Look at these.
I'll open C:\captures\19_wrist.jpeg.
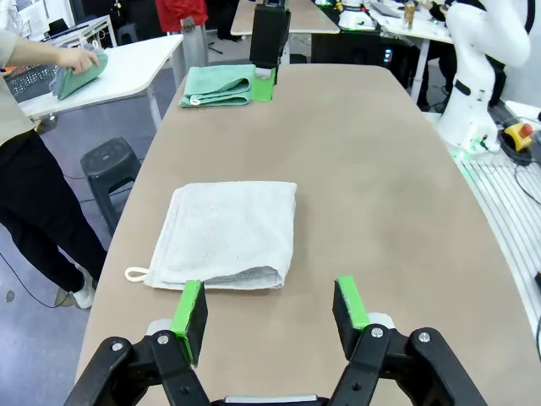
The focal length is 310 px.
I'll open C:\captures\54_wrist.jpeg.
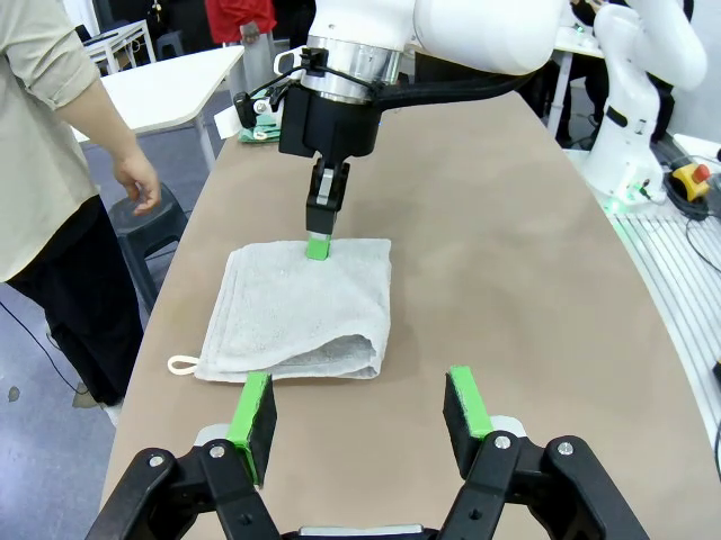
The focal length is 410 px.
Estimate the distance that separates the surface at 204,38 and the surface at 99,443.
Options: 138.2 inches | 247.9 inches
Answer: 138.2 inches
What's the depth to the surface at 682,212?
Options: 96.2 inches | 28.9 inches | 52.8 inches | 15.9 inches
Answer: 28.9 inches
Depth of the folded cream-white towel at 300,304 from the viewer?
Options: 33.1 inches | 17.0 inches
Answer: 17.0 inches
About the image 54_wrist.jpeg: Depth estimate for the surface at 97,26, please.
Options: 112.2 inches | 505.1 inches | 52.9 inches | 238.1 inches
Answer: 112.2 inches
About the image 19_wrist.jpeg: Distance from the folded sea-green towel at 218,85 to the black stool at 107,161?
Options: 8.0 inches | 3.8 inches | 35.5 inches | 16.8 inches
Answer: 35.5 inches
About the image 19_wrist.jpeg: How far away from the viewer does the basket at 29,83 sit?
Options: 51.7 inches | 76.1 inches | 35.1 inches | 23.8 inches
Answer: 35.1 inches
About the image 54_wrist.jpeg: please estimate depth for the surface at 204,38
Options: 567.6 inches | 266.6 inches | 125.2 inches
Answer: 125.2 inches
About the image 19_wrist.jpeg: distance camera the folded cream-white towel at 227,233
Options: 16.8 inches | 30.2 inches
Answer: 16.8 inches
